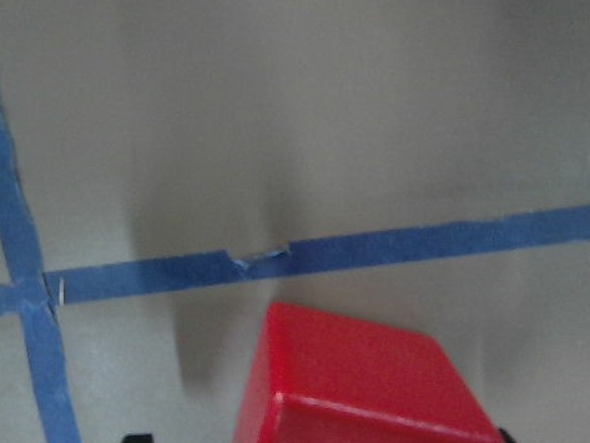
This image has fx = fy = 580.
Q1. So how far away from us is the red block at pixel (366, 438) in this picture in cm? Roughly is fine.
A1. About 12 cm

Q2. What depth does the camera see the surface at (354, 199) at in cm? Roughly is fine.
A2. About 15 cm

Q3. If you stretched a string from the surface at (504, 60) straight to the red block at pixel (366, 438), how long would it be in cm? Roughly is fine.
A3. About 10 cm

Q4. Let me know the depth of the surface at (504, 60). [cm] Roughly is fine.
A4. About 15 cm

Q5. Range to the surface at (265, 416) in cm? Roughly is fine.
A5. About 12 cm

